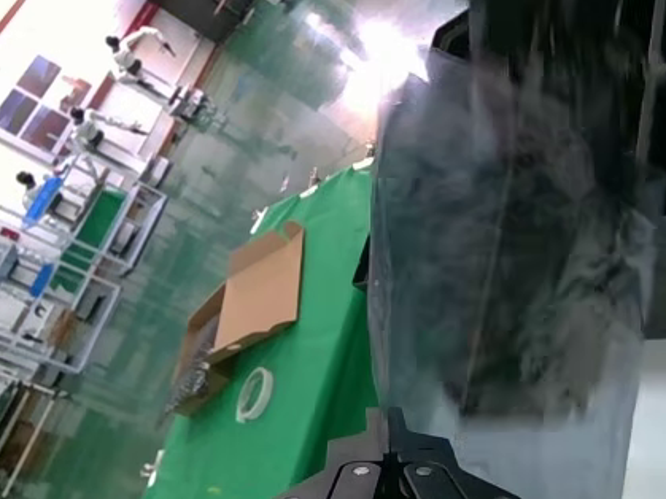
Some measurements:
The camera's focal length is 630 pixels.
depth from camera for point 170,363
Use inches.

roughly 171.3 in

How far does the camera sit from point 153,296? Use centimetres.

roughly 553.1 cm

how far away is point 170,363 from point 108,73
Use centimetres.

roughly 462.1 cm

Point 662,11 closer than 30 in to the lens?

yep

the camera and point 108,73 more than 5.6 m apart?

yep

